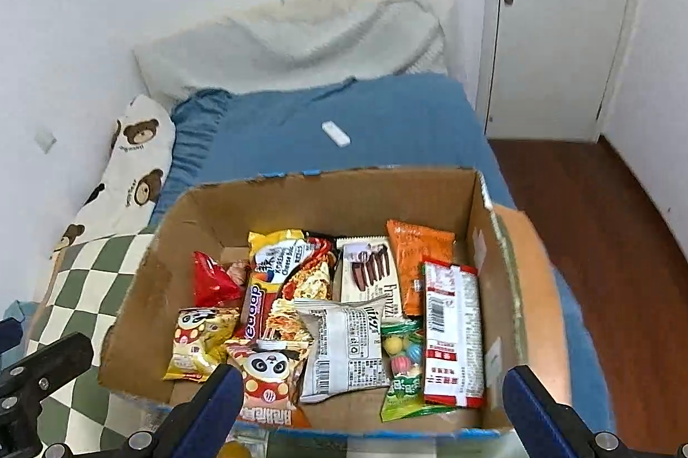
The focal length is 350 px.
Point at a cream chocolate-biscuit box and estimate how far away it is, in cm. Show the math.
Pixel: (368, 276)
Edges: (340, 281), (398, 277)
Apparent span = √((398 − 340)² + (281 − 277)²) = 58 px
True span ≈ 5.7 cm
Distance = focal length × true span / apparent span = 350 × 5.7 / 58 = 34.4 cm
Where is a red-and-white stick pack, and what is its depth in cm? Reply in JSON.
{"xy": [452, 334], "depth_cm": 28.4}
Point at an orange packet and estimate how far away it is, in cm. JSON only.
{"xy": [419, 262], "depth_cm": 33.4}
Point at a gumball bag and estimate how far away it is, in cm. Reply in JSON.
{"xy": [405, 367], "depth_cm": 28.4}
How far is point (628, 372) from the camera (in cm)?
100.1
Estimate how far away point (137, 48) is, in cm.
111.1
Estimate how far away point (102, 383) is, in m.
0.219
